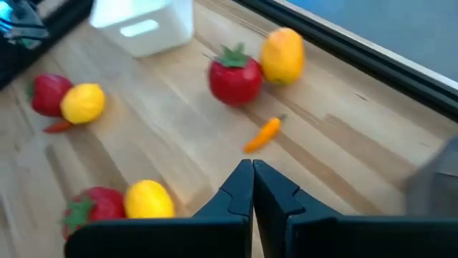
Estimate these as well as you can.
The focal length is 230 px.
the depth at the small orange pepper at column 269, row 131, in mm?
280 mm
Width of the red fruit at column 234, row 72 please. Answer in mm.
64 mm
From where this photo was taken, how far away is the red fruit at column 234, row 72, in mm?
265 mm
